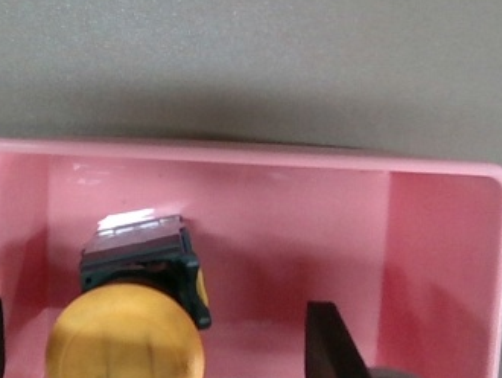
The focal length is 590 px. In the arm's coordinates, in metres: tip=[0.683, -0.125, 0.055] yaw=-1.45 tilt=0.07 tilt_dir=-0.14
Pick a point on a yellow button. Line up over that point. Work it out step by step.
Yellow button: at (125, 355)
Going straight down, the gripper lands at: (159, 322)
Error right in the picture ≈ -0.007 m
Error up in the picture ≈ 0.002 m
Picture right, in the arm's axes = (cos(yaw), sin(yaw)) = (cos(-1.45), sin(-1.45)) = (0.121, -0.993)
Picture up, in the arm's axes = (-sin(yaw), cos(yaw)) = (0.993, 0.121)
Move = error right × picture right + error up × picture up = -0.007 × (0.121, -0.993) + 0.002 × (0.993, 0.121) = (0.001, 0.007) m
Target = tip + move = (0.683, -0.125) + (0.001, 0.007) = (0.684, -0.118) m
Distance to move = √(0.001² + 0.007²) = 0.007 m
Lined up to begin with (within 0.02 m)? 0.007 < 0.02, so yes
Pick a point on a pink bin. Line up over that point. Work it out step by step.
Pink bin: at (402, 241)
Going straight down, the gripper lands at: (159, 322)
Error right in the picture ≈ 0.085 m
Error up in the picture ≈ 0.009 m
Picture right, in the arm's axes = (cos(yaw), sin(yaw)) = (cos(-1.45), sin(-1.45)) = (0.121, -0.993)
Picture up, in the arm's axes = (-sin(yaw), cos(yaw)) = (0.993, 0.121)
Move = error right × picture right + error up × picture up = 0.085 × (0.121, -0.993) + 0.009 × (0.993, 0.121) = (0.019, -0.083) m
Target = tip + move = (0.683, -0.125) + (0.019, -0.083) = (0.702, -0.208) m
Distance to move = √(0.019² + (-0.083)²) = 0.085 m
Lined up to begin with (within 0.02 m)? 0.085 ≥ 0.02, so no
